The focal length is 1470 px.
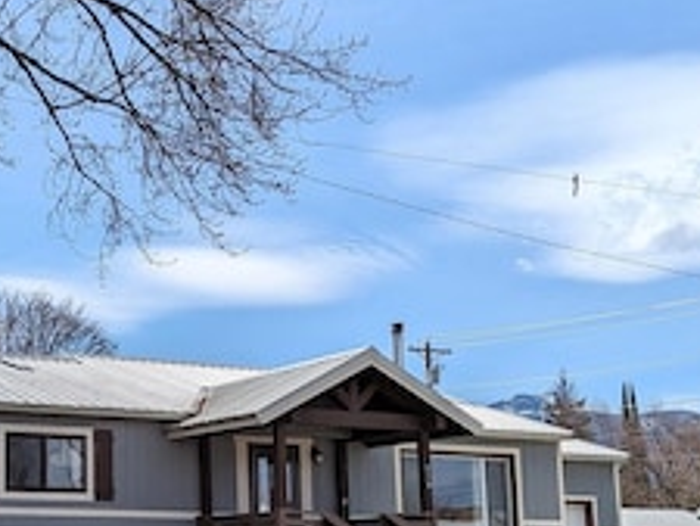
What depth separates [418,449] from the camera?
930 inches

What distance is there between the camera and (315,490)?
23841mm

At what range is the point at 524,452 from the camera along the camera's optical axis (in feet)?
88.3

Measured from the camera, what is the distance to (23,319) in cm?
5008

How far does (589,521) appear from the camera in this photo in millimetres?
30639

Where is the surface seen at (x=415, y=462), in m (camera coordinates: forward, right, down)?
(25.51, 1.09, 3.42)

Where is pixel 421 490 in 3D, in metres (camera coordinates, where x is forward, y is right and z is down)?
(23.10, 1.09, 3.53)

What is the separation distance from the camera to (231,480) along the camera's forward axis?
23047 millimetres

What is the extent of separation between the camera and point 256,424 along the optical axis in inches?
826

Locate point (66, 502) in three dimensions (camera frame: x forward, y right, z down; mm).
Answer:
(21352, -4173, 3556)

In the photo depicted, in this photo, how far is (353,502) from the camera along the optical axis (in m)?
24.2

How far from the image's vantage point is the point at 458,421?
23012mm
